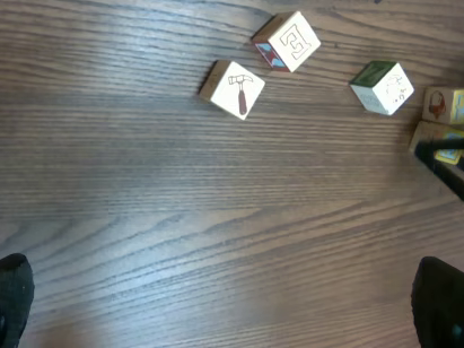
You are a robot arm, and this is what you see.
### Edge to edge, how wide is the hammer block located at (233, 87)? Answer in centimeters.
3.6

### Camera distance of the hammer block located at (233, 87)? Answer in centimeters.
24.5

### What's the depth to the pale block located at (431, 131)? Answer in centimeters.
33.1

